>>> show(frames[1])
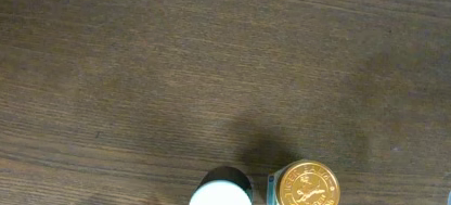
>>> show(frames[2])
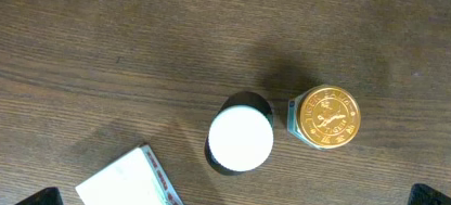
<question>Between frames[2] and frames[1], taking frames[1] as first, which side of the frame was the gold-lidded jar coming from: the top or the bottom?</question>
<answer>the bottom</answer>
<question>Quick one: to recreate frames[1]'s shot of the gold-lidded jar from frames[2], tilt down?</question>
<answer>no</answer>
